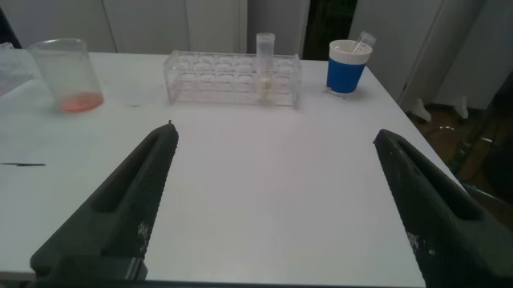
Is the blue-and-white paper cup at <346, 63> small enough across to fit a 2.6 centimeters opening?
No.
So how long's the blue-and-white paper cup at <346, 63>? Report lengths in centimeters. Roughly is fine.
10
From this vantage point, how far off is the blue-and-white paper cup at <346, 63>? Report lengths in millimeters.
474
